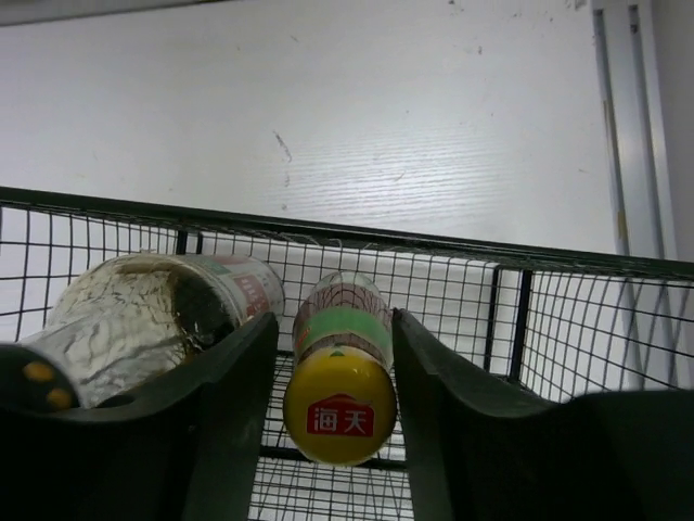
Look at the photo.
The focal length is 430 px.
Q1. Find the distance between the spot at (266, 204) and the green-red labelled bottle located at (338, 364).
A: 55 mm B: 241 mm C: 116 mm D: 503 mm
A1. B

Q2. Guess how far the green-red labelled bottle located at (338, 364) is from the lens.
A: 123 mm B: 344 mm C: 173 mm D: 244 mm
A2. A

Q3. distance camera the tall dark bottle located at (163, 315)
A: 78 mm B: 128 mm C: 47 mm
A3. B

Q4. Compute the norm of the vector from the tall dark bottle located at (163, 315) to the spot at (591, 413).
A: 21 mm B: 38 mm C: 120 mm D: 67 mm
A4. C

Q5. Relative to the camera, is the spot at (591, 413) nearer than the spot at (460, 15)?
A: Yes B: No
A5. A

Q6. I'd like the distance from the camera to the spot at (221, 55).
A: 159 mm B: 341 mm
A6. B

